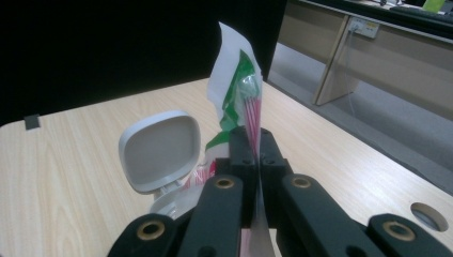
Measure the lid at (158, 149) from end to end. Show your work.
True span: about 7.4 cm
Edges: (123, 165), (199, 132)
Span in pixels = sqrt((199 - 123)^2 + (165 - 132)^2) = 83 px
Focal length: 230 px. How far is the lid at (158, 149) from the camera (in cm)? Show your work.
Distance from the camera = focal length * true span / span in pixels = 230 * 7.4 / 83 = 20.5 cm
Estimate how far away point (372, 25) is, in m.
1.313
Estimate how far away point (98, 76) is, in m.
0.641
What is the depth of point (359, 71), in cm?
148.1
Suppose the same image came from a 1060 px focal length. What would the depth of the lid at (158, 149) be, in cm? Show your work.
Distance from the camera = focal length * true span / span in pixels = 1060 * 7.4 / 83 = 94.5 cm
